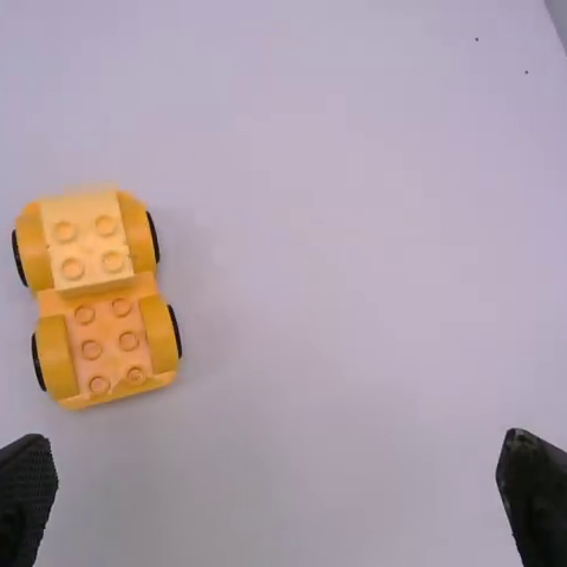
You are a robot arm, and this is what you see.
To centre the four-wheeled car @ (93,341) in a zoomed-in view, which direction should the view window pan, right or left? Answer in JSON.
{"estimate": "left"}
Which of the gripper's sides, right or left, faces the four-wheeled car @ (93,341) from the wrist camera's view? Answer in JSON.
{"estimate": "left"}
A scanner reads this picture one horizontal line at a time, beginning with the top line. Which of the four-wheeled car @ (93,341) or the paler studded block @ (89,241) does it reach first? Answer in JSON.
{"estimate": "the paler studded block"}
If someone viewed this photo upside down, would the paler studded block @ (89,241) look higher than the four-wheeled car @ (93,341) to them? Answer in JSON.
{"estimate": "no"}
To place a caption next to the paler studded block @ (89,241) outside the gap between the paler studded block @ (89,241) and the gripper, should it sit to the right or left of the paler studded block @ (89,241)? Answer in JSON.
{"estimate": "left"}
